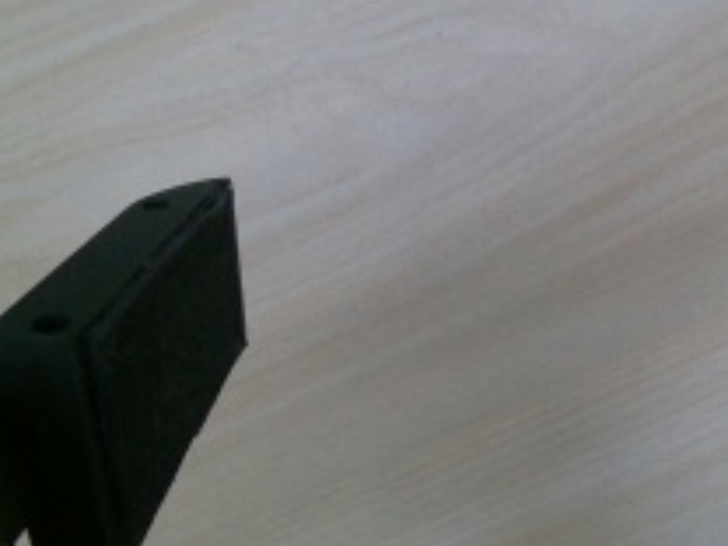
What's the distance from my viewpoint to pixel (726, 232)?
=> Looks like 17.1 centimetres.
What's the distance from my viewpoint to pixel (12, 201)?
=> 20.9 centimetres from the camera.
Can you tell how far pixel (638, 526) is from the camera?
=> Roughly 17.0 centimetres from the viewpoint.
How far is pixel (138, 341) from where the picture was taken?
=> It's 8.1 centimetres away.
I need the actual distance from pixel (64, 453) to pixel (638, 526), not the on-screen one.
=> I get 13.7 centimetres.
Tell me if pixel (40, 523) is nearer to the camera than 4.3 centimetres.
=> no
